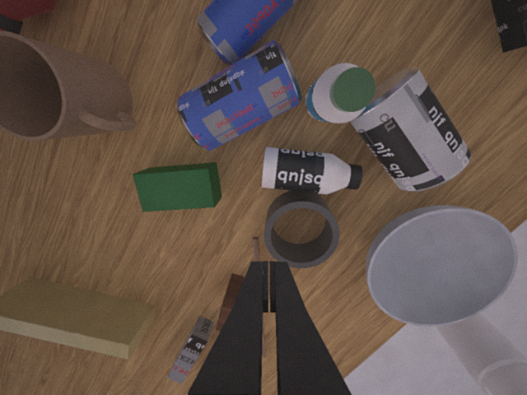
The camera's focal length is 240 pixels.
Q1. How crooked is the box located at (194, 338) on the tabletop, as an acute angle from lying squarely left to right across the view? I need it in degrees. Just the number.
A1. 62

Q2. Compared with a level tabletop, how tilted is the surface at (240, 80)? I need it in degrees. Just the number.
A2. 21

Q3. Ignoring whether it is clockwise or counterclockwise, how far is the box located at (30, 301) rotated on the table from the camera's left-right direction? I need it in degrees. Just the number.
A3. 12

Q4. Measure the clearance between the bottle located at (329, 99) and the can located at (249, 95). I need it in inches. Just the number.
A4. 0.3

